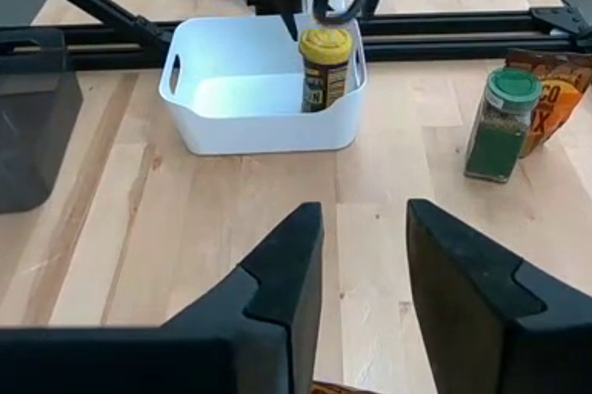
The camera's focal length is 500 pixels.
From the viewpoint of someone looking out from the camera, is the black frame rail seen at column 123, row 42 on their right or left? Left
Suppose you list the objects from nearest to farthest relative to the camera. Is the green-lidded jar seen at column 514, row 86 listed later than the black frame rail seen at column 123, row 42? No
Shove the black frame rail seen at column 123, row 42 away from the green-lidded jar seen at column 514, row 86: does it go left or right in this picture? Left
